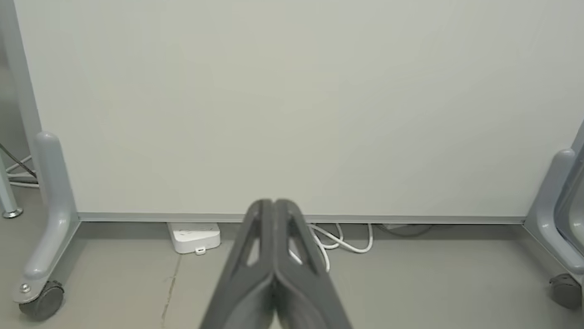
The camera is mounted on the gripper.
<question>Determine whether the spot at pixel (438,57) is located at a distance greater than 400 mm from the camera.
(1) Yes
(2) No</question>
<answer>(1)</answer>
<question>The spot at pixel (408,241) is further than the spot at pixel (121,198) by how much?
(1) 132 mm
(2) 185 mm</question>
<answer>(1)</answer>
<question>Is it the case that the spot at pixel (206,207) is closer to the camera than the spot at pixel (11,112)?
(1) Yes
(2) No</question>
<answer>(1)</answer>
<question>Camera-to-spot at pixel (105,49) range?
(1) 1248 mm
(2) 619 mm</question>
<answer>(2)</answer>
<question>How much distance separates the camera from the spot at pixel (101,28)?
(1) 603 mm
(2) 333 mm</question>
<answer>(1)</answer>
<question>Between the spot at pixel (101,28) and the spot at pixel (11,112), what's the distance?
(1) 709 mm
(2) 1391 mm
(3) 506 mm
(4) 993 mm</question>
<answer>(4)</answer>
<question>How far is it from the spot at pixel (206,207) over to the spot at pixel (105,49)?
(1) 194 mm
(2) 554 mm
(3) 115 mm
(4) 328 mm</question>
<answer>(4)</answer>
